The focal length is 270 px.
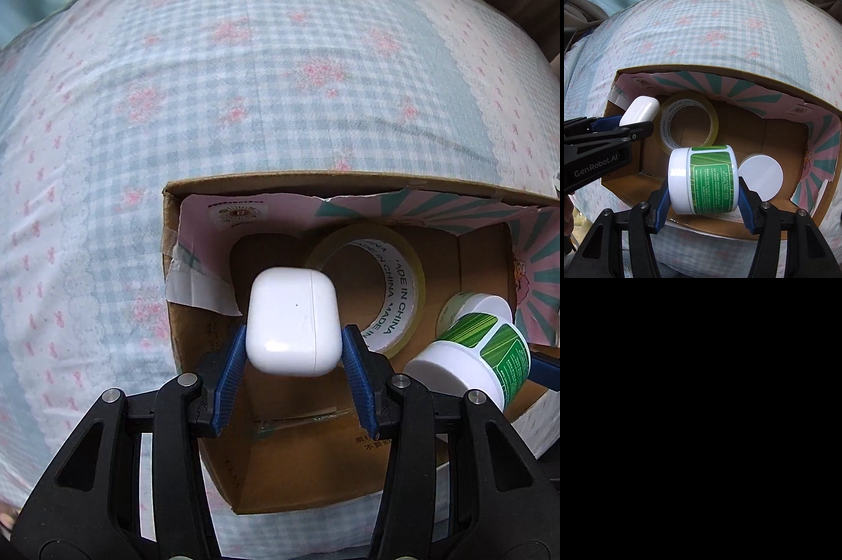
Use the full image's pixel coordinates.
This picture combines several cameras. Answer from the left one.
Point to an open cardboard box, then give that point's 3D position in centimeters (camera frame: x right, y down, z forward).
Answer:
[338, 178], at (2.4, -4.1, 10.0)

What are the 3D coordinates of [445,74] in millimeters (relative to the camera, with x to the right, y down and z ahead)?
(192, -241, 195)

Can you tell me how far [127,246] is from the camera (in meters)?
0.188

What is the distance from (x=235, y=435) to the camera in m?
0.143

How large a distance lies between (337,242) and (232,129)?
12.7 centimetres

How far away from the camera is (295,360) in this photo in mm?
102

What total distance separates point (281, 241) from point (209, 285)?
0.076 m

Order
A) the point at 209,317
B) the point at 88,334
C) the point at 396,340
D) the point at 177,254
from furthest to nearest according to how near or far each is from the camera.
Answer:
1. the point at 88,334
2. the point at 396,340
3. the point at 209,317
4. the point at 177,254

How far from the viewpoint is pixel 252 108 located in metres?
0.188

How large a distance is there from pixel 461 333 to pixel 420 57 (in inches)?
11.98

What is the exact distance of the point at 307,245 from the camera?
188 millimetres

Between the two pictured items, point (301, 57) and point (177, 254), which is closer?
point (177, 254)

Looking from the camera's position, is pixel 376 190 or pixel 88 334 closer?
pixel 376 190

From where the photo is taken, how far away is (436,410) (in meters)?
0.065

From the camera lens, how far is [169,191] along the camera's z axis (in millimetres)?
95

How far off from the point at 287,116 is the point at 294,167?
49 millimetres

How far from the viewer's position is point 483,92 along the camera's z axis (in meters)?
0.199

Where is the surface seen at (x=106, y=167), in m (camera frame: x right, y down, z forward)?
(-0.156, -0.096, 0.183)
